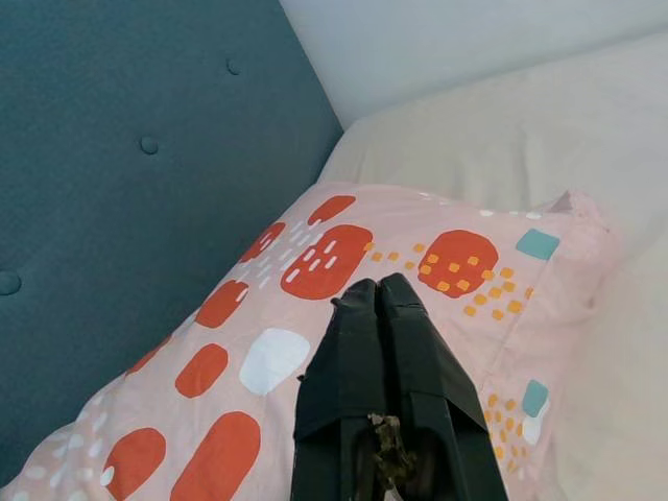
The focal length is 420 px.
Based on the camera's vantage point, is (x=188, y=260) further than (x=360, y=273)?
Yes

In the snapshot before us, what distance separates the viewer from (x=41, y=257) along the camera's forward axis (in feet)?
1.27

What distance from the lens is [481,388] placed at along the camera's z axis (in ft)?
0.94

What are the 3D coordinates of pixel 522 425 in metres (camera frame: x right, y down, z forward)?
(0.131, 0.126, 0.289)

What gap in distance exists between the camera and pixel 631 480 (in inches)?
11.85

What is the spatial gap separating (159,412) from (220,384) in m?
0.05

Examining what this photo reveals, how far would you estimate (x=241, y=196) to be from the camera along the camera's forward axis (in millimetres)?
616

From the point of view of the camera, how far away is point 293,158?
2.442 feet

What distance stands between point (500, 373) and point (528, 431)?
0.04m

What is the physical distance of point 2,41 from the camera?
379 mm

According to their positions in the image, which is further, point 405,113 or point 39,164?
point 405,113

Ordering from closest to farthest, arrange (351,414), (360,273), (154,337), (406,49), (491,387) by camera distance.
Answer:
1. (351,414)
2. (491,387)
3. (360,273)
4. (154,337)
5. (406,49)

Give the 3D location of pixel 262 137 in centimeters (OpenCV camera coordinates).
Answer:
(-11.4, -17.1, 67.2)

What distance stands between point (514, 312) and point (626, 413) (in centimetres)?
13.1

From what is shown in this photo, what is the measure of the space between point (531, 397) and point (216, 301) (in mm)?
276

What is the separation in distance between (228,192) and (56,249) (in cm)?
24.0

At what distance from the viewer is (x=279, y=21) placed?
740 millimetres

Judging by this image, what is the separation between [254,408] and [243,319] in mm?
81

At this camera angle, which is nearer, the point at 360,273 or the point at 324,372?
the point at 324,372

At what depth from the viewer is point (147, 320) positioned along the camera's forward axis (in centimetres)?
47.2

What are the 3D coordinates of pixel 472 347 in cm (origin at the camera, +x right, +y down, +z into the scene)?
(9.8, 7.3, 29.7)

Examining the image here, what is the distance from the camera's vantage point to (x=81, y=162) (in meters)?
0.43

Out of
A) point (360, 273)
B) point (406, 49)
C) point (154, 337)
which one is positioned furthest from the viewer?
point (406, 49)
